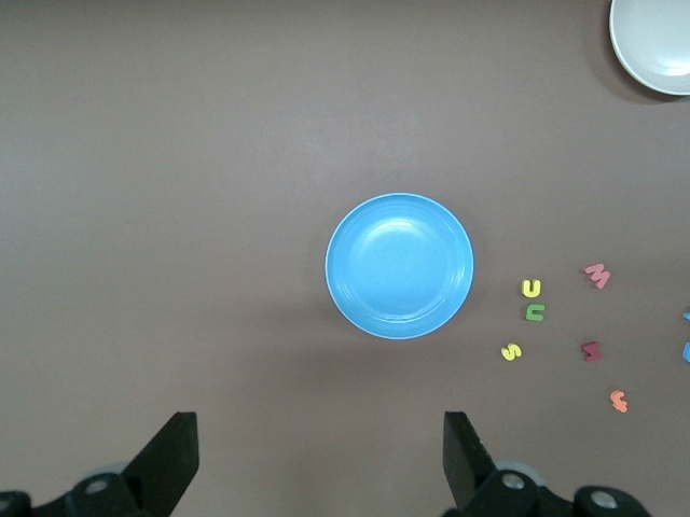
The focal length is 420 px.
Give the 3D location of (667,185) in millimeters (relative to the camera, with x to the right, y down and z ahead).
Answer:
(431, -105, 559)

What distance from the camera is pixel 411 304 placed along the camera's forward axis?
58.1 centimetres

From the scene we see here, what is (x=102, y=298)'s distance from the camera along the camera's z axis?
0.596m

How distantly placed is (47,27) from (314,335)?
545 mm

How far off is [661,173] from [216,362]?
0.669m

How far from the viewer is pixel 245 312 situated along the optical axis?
0.595 m

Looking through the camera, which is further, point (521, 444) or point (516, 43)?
point (521, 444)

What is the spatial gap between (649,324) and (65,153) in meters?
0.850

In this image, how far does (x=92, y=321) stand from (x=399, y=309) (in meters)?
0.443

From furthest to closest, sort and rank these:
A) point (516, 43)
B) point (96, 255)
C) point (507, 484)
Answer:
point (96, 255) → point (516, 43) → point (507, 484)

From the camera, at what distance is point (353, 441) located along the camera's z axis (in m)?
0.615

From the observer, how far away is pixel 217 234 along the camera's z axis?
581mm

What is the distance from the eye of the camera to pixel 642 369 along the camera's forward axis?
59.2cm

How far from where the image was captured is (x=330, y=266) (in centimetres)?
56.0

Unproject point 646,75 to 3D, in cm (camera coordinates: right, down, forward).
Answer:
(38.2, -24.1, 53.2)

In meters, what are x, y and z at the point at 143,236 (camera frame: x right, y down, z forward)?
(-0.287, -0.038, 0.583)

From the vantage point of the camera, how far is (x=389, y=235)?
572mm

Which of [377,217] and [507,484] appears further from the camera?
[377,217]

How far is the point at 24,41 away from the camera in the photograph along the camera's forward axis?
55.4cm

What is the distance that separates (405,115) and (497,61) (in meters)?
0.137

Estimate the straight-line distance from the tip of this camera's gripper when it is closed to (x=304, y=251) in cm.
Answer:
42.8

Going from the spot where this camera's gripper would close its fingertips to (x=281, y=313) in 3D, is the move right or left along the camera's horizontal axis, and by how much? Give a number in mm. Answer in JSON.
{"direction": "left", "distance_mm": 84}

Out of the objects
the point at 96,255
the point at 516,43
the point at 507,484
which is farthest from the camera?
the point at 96,255

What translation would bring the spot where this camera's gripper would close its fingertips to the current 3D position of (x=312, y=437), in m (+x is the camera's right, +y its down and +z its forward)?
(-0.043, 0.196, 0.451)

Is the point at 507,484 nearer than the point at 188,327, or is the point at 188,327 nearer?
the point at 507,484

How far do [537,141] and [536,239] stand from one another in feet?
0.432

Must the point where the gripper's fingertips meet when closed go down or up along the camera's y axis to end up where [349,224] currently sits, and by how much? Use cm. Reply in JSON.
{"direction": "up", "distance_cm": 11.4}
